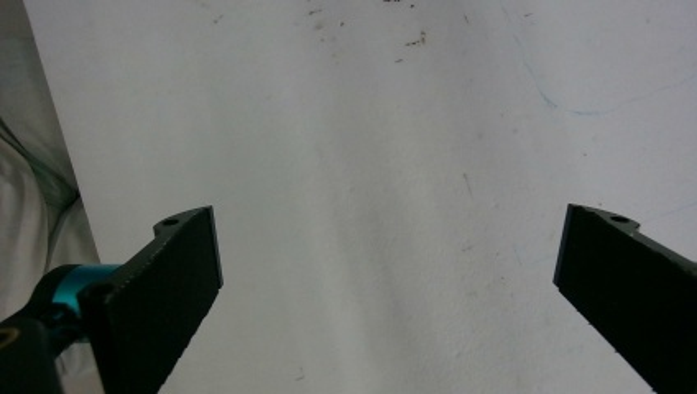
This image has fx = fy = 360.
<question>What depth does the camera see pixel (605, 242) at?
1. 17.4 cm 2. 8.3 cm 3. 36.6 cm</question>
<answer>2. 8.3 cm</answer>
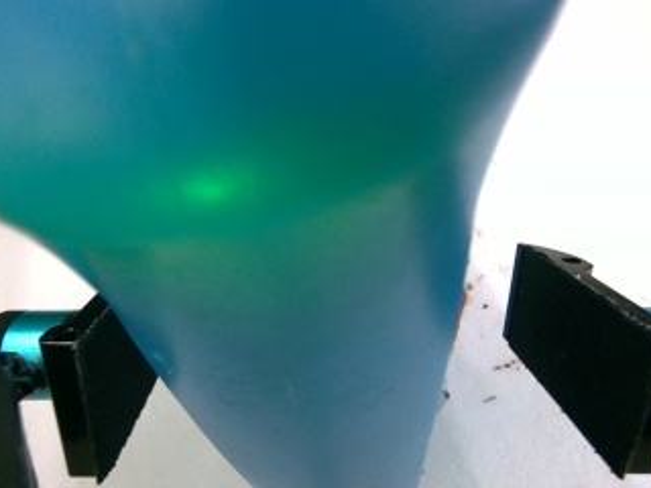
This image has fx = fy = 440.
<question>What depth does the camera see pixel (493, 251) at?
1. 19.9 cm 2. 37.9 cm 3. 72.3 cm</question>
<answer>1. 19.9 cm</answer>
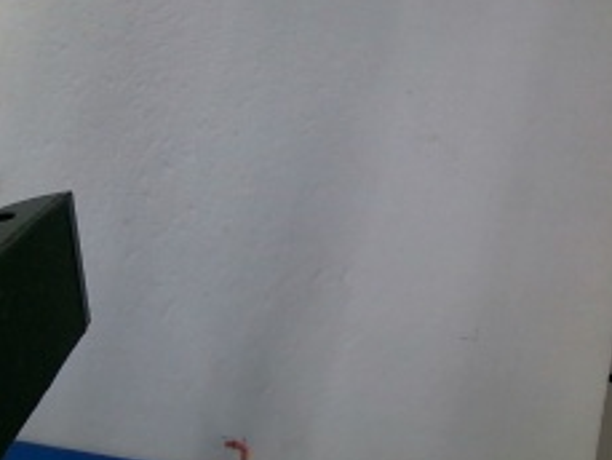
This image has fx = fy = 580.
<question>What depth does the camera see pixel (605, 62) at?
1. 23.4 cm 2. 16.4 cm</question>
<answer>1. 23.4 cm</answer>
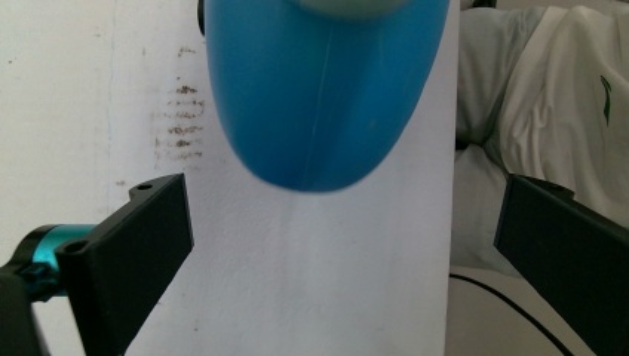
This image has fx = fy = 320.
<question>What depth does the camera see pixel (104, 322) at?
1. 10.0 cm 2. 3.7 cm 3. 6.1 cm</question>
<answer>3. 6.1 cm</answer>
